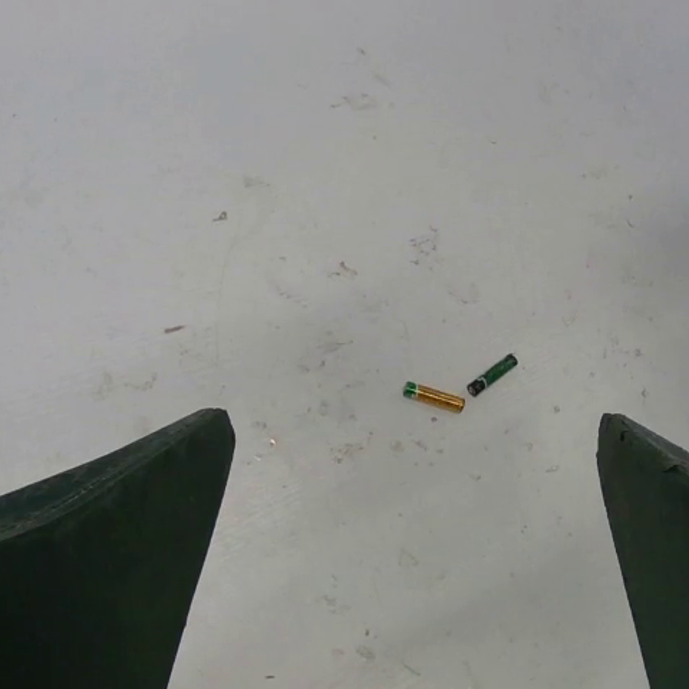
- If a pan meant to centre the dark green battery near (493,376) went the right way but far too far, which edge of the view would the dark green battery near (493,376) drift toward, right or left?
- Left
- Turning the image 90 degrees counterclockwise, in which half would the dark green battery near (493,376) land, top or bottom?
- Top
